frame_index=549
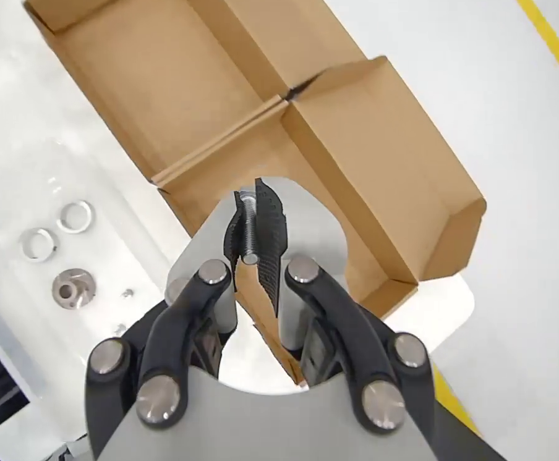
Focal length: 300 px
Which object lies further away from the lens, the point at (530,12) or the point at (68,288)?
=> The point at (530,12).
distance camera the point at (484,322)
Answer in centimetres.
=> 132.0 cm.
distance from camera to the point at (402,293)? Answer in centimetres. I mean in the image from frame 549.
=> 42.5 cm.
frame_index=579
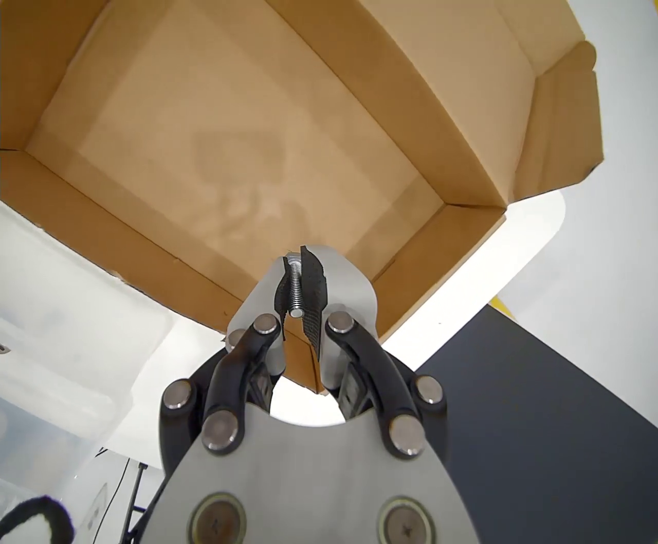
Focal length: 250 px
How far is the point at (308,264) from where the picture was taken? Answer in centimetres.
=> 11.8 cm.
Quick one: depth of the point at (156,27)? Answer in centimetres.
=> 16.4 cm.
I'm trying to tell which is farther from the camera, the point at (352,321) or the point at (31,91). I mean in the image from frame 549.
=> The point at (31,91).
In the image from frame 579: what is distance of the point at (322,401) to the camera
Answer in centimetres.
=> 31.4 cm.
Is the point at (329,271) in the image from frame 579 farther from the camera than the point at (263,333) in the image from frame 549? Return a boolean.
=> False
